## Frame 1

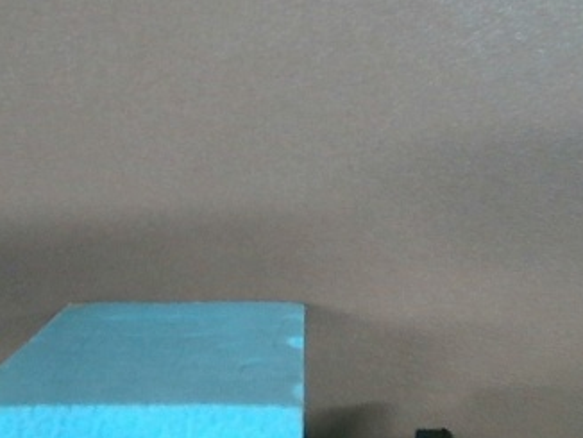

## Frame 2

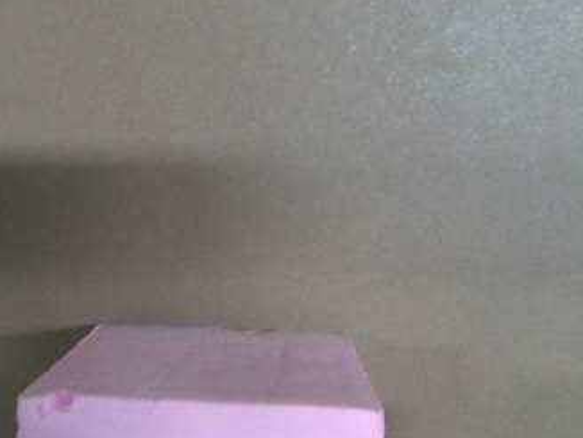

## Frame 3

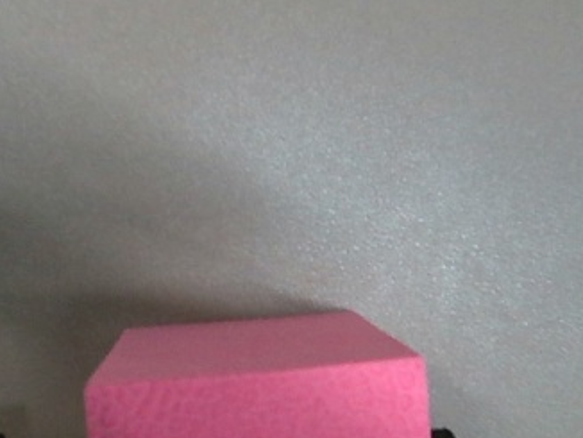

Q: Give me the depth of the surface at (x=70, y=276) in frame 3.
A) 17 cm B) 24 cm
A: A)
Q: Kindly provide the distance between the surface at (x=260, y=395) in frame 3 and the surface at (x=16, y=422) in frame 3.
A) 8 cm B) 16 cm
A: A)
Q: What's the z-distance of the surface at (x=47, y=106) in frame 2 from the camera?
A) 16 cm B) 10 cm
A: A)
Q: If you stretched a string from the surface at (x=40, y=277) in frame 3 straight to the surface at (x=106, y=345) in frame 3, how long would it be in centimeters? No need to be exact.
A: 2 cm
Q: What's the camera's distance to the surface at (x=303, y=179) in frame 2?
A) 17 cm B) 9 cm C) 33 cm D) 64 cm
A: A)
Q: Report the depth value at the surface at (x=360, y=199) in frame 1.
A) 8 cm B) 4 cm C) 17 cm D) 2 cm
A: C)
